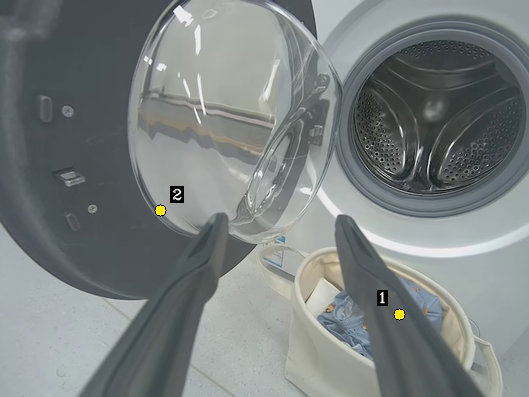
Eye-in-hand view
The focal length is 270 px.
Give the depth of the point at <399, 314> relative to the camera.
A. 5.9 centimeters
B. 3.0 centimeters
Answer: A
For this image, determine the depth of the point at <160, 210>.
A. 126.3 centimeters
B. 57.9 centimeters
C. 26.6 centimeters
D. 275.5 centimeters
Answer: C
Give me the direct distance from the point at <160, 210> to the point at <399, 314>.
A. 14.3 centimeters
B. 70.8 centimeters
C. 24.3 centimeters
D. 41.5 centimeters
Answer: C
